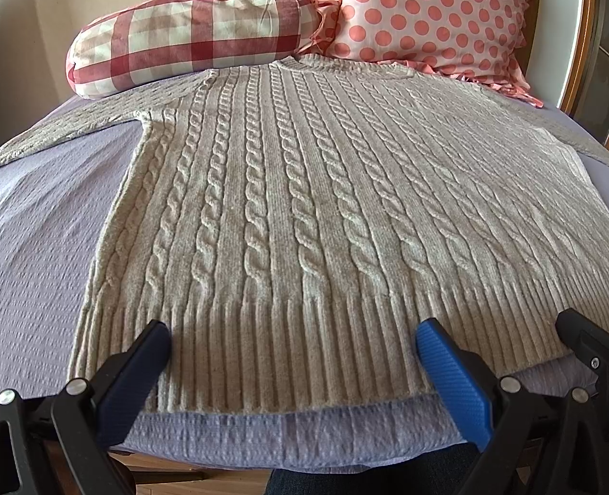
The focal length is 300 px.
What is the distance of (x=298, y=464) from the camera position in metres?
0.086

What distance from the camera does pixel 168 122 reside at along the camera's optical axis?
0.246m

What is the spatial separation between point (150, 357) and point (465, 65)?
636mm

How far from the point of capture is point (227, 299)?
0.404 feet

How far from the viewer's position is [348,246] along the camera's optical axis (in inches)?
5.74

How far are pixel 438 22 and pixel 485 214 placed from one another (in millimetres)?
440

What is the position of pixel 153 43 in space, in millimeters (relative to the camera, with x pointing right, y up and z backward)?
(-226, 310, -325)

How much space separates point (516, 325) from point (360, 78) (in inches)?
14.29

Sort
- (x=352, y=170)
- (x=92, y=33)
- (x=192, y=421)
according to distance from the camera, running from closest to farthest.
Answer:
(x=192, y=421) < (x=352, y=170) < (x=92, y=33)

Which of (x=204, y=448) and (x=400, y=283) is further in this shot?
(x=400, y=283)

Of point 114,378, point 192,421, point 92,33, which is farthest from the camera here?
point 92,33

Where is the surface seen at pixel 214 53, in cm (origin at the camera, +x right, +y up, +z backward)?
(-13.6, 30.0, -36.8)

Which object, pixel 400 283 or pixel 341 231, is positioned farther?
pixel 341 231

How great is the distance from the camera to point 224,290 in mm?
126

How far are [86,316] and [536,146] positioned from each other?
17.30 inches

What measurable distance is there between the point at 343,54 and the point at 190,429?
1.725ft

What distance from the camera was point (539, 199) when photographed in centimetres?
18.6

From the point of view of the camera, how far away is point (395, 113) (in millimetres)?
270

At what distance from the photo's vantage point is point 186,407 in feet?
0.299

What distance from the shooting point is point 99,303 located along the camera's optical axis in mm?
112

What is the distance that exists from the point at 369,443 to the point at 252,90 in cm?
34.7

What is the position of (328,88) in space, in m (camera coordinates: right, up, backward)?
(0.030, 0.190, -0.317)

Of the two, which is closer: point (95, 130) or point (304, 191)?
point (304, 191)
